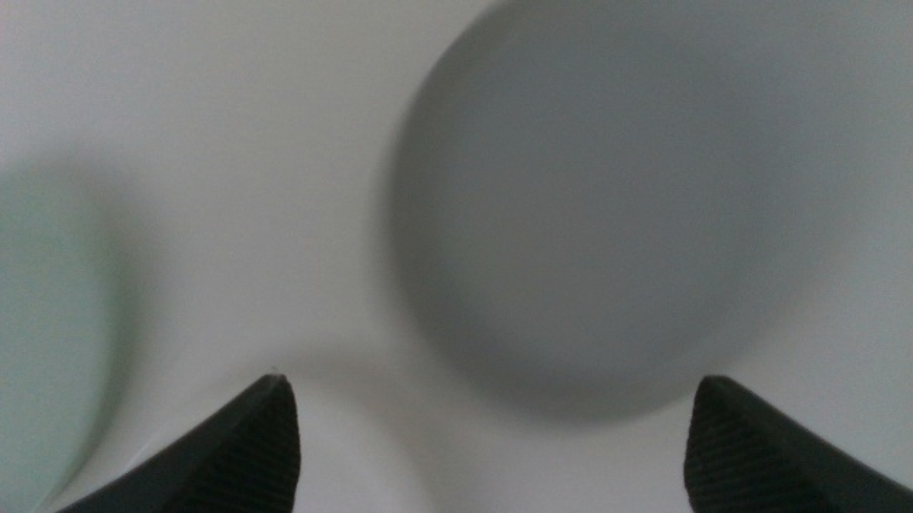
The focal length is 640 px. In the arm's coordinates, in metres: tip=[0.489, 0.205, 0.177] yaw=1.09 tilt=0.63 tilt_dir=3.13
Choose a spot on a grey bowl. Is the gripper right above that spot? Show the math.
Grey bowl: at (614, 214)
Spot straight below the gripper: (591, 405)
Gap right in the image ~ 0.013 m
Gap up in the image ~ 0.078 m
Image right, in the arm's axes = (cos(yaw), sin(yaw)) = (cos(1.09), sin(1.09)) = (0.462, 0.887)
Image up, in the arm's axes = (-sin(yaw), cos(yaw)) = (-0.887, 0.462)
Move = gap right * image right + gap up * image up = 0.013 * (0.462, 0.887) + 0.078 * (-0.887, 0.462) = (-0.063, 0.048) m
Target = tip + move = (0.489, 0.205) + (-0.063, 0.048) = (0.426, 0.253) m
Length of the move = sqrt((-0.063)**2 + 0.048**2) = 0.079 m
Lined up (within 0.02 m)? 0.079 >= 0.02, so no
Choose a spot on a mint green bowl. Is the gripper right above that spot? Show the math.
Mint green bowl: at (42, 314)
Spot straight below the gripper: (591, 405)
Gap right in the image ~ -0.289 m
Gap up in the image ~ 0.044 m
Image right, in the arm's axes = (cos(yaw), sin(yaw)) = (cos(1.09), sin(1.09)) = (0.462, 0.887)
Image up, in the arm's axes = (-sin(yaw), cos(yaw)) = (-0.887, 0.462)
Move = gap right * image right + gap up * image up = -0.289 * (0.462, 0.887) + 0.044 * (-0.887, 0.462) = (-0.173, -0.236) m
Target = tip + move = (0.489, 0.205) + (-0.173, -0.236) = (0.316, -0.031) m
Length of the move = sqrt((-0.173)**2 + (-0.236)**2) = 0.293 m
Lined up (within 0.02 m)? 0.293 >= 0.02, so no
